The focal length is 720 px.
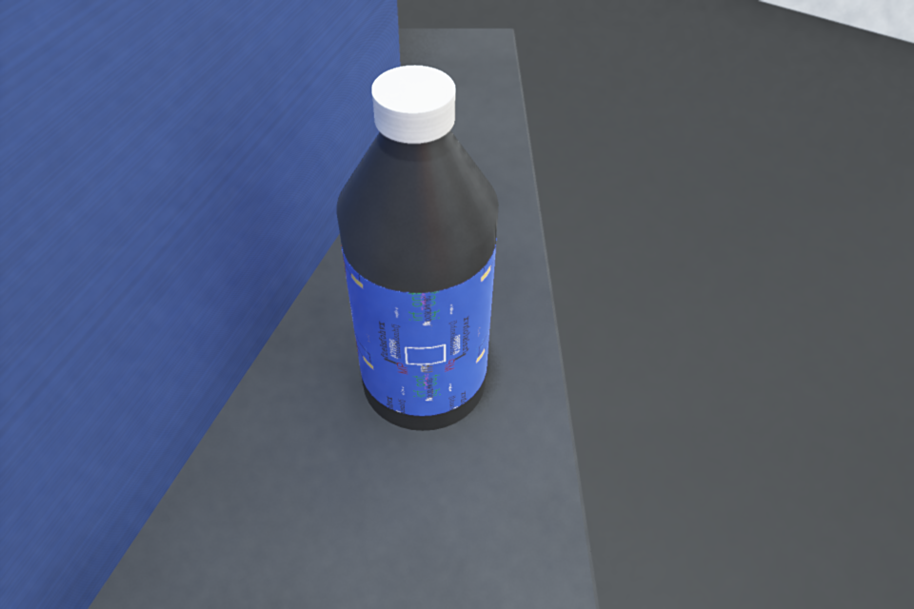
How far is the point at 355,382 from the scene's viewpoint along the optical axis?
39.7 centimetres

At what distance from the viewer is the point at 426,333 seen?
1.034 feet

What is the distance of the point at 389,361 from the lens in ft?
1.101

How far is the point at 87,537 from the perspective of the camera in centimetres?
30.3

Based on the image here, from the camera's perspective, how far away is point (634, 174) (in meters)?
1.775

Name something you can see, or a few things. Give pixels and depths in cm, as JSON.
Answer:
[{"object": "bottle", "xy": [419, 256], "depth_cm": 28.0}]

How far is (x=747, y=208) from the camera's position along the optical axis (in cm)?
169.8

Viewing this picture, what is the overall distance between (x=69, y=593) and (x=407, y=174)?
0.224 meters

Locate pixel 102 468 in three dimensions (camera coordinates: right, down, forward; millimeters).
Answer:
(-148, 68, 300)

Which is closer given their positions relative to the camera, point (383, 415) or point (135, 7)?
point (135, 7)

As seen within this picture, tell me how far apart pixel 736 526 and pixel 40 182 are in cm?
119.8

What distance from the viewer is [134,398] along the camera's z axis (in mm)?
309

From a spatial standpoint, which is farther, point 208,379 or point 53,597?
point 208,379

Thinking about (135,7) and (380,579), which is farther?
(380,579)

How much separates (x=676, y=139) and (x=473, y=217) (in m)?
1.727

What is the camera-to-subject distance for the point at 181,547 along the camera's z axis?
0.335 m

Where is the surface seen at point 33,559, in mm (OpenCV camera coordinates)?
(-162, 97, 275)

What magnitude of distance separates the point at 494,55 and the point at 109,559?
47.9cm
